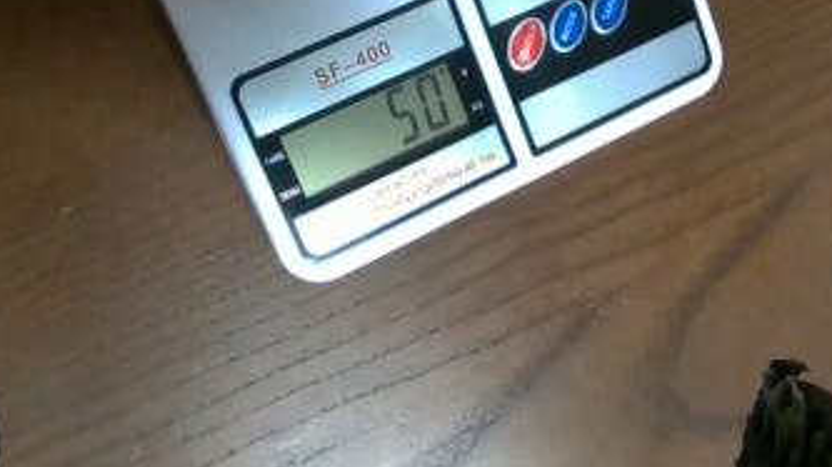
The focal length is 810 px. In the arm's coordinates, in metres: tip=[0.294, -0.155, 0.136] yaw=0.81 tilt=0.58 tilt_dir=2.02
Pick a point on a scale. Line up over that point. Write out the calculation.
Scale: at (371, 13)
Where the gripper would land: (262, 296)
Error right in the image ≈ 0.025 m
Error up in the image ≈ 0.079 m
Image right, in the arm's axes = (cos(yaw), sin(yaw)) = (cos(0.81), sin(0.81)) = (0.689, 0.724)
Image up, in the arm's axes = (-sin(yaw), cos(yaw)) = (-0.724, 0.689)
Move = error right × image right + error up × image up = 0.025 × (0.689, 0.724) + 0.079 × (-0.724, 0.689) = (-0.040, 0.073) m
Goal = tip + move = (0.294, -0.155) + (-0.040, 0.073) = (0.254, -0.082) m
Distance to move = √((-0.040)² + 0.073²) = 0.083 m
Lined up already (within 0.02 m)? 0.083 ≥ 0.02, so no
